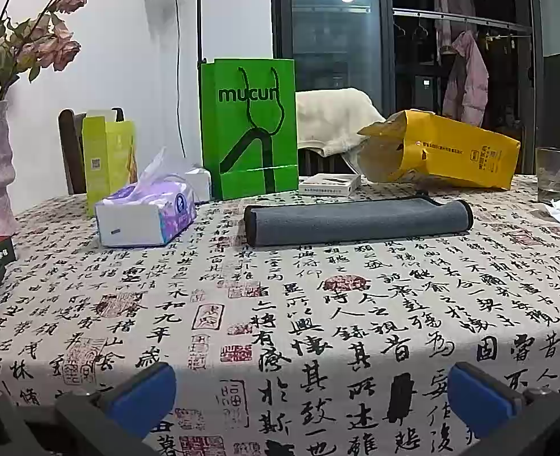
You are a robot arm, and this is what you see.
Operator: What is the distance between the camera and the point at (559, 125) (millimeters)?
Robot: about 801 millimeters
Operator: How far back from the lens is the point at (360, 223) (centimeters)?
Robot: about 51.7 centimeters
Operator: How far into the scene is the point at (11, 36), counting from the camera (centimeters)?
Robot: about 61.1 centimeters
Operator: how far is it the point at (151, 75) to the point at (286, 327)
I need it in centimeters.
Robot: about 190.0 centimeters
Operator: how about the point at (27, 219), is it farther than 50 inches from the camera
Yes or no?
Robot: no
